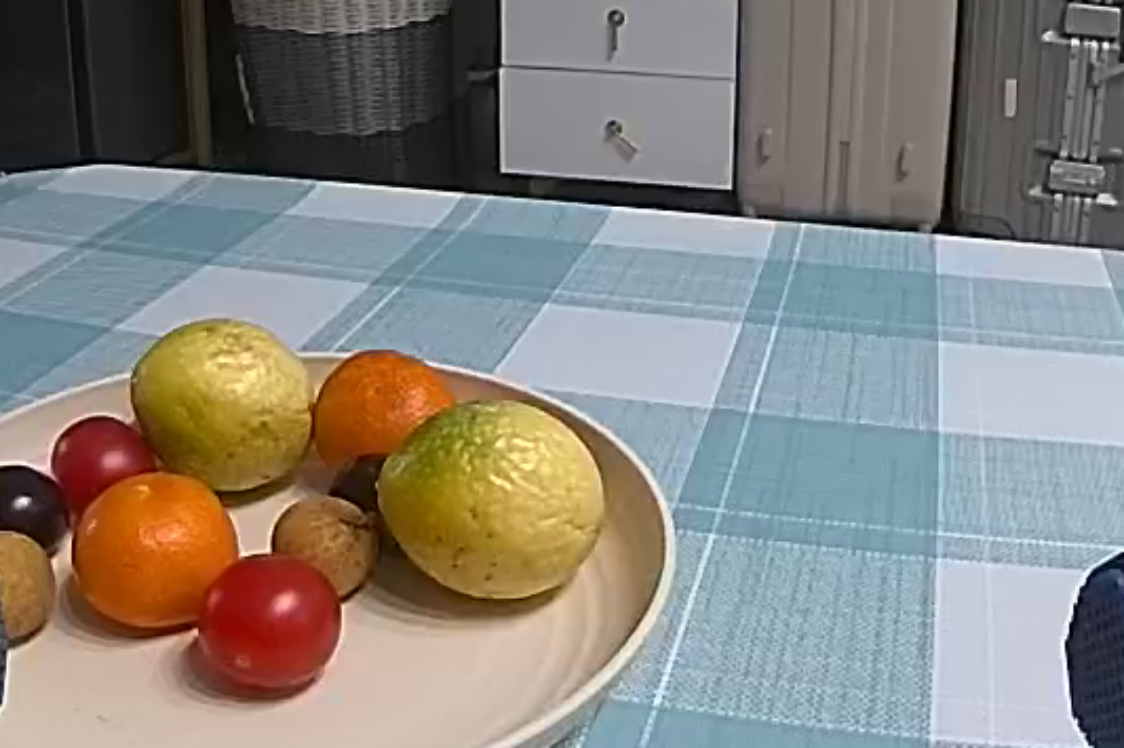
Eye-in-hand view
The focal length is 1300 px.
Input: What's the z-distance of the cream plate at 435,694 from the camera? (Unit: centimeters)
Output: 27.3 centimeters or so.
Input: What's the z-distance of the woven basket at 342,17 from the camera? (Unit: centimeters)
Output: 189.6 centimeters or so.
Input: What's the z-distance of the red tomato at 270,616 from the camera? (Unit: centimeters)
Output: 26.5 centimeters or so.
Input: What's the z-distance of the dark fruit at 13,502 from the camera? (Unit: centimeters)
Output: 30.9 centimeters or so.
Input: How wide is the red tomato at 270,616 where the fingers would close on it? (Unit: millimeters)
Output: It measures about 30 millimeters.
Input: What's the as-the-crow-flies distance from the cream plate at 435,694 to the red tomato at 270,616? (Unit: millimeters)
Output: About 41 millimeters.
